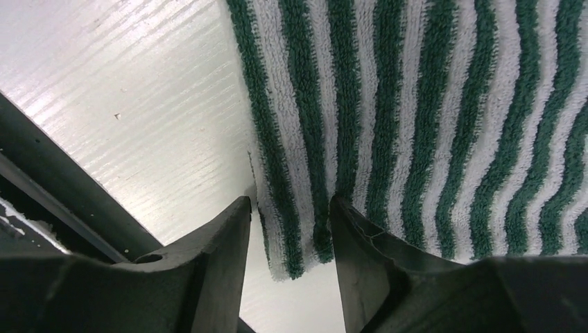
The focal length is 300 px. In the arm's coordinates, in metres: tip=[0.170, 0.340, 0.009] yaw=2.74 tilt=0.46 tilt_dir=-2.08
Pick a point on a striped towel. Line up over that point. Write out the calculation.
Striped towel: pixel (417, 95)
Spot straight below the gripper: (289, 201)
Gap right in the image: about 0.050 m
Gap up in the image: about 0.055 m
Image right, in the arm's axes = (cos(yaw), sin(yaw)) = (cos(2.74), sin(2.74)) = (-0.920, 0.391)
Image up, in the arm's axes = (-sin(yaw), cos(yaw)) = (-0.391, -0.920)
Move = gap right * image right + gap up * image up = 0.050 * (-0.920, 0.391) + 0.055 * (-0.391, -0.920) = (-0.068, -0.031) m
Target = tip + move = (0.170, 0.340) + (-0.068, -0.031) = (0.102, 0.309) m
Length of the move = sqrt((-0.068)^2 + (-0.031)^2) = 0.075 m
Lined up before moving (within 0.02 m)? 0.075 >= 0.02, so no
